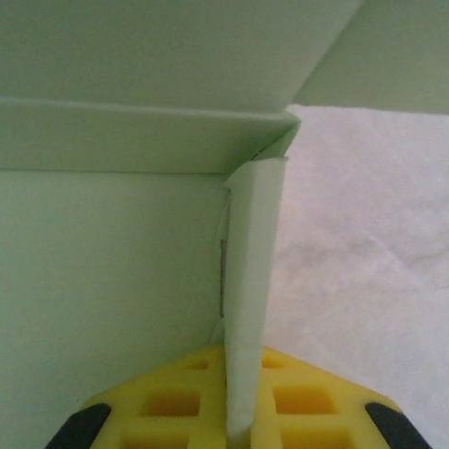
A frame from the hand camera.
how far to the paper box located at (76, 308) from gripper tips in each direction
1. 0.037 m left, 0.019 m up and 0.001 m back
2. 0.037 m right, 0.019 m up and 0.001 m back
1

